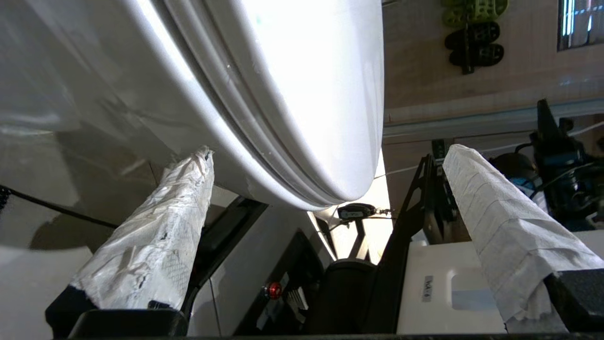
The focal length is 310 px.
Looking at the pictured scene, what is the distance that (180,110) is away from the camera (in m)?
0.157

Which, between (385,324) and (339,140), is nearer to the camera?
(339,140)

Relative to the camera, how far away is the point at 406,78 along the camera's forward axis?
1.558m

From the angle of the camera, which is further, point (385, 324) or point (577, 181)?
point (577, 181)

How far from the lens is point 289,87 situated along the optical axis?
0.155 m

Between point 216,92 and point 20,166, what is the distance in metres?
0.421

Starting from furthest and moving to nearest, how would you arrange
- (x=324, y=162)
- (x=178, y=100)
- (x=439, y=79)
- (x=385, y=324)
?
(x=439, y=79) > (x=385, y=324) > (x=324, y=162) > (x=178, y=100)

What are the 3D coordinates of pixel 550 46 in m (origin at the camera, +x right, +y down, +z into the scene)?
(1.030, -0.543, 1.275)

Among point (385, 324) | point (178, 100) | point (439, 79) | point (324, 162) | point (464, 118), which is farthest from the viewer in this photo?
point (439, 79)

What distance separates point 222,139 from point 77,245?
0.435 metres

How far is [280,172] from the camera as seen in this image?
0.189 m

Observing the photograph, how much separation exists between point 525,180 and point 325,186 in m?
0.501

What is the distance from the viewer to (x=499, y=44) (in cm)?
133.6

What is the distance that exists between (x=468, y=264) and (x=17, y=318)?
1.869ft

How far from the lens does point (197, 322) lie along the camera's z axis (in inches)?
13.30

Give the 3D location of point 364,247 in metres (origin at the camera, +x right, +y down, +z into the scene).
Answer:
(0.250, 0.294, 1.274)

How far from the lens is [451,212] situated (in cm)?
59.6

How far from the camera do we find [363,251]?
49.39 inches

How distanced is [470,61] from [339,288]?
136.3 centimetres

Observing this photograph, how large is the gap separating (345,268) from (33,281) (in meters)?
0.435

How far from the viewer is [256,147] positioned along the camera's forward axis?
0.568 feet

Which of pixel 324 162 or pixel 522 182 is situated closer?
pixel 324 162

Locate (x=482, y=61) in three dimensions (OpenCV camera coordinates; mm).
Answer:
(803, -519, 1370)
